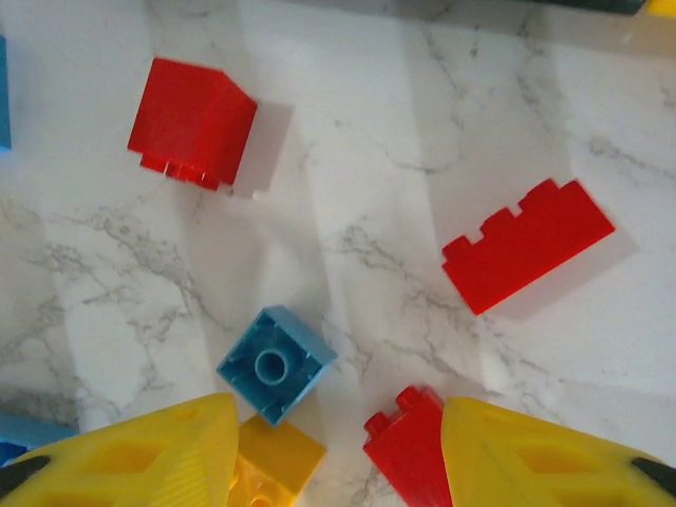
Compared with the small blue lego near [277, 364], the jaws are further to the right in the image.
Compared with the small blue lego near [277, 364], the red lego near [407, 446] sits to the right in the photo.
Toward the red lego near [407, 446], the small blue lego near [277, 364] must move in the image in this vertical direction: down.
